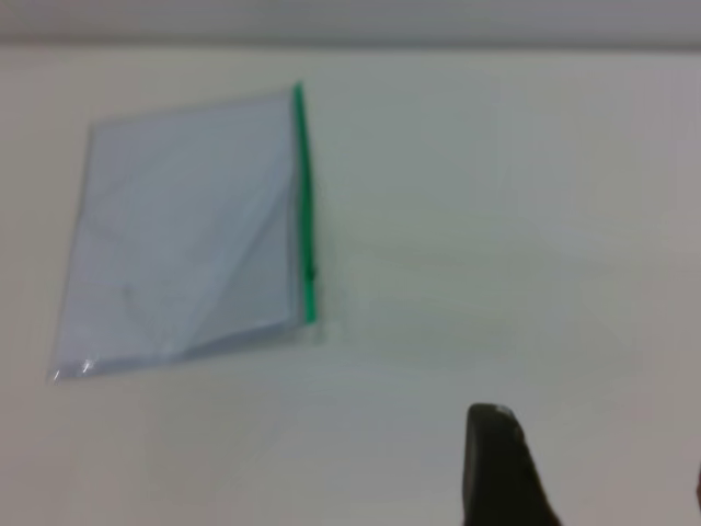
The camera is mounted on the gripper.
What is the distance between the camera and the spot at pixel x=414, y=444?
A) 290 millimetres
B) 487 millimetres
B) 487 millimetres
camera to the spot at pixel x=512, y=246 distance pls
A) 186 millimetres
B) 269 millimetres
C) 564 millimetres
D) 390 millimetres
C) 564 millimetres
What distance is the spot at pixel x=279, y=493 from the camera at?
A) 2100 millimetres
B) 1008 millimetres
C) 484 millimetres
C) 484 millimetres
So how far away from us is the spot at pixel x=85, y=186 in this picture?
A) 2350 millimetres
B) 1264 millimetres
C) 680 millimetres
C) 680 millimetres
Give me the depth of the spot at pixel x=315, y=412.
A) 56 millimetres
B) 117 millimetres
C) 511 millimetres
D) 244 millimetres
C) 511 millimetres
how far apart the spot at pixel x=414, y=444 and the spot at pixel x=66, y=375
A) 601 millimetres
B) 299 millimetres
B) 299 millimetres
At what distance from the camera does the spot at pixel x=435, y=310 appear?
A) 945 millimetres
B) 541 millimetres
B) 541 millimetres
